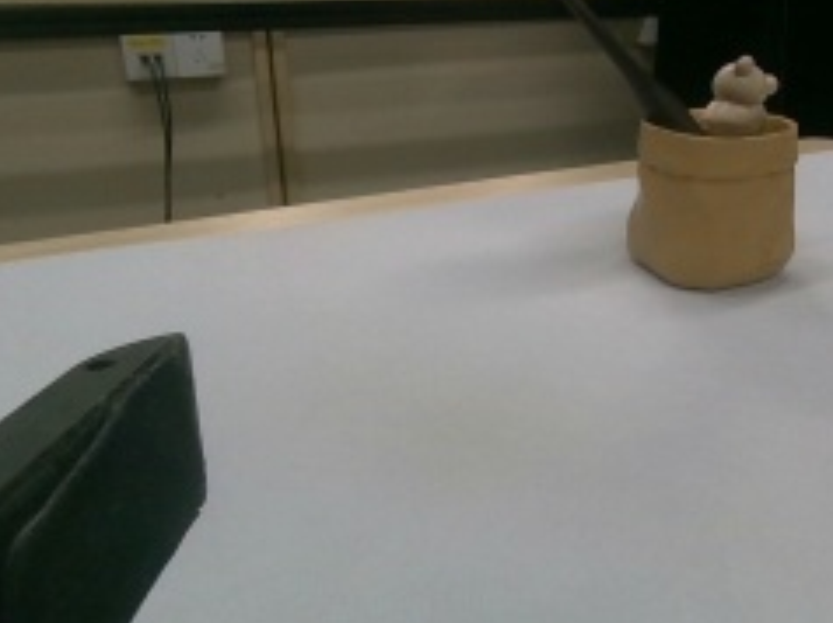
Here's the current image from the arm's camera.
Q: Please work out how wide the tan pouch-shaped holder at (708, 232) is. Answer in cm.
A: 7.6 centimetres wide.
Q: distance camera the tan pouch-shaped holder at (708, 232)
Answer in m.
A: 0.367 metres, roughly.
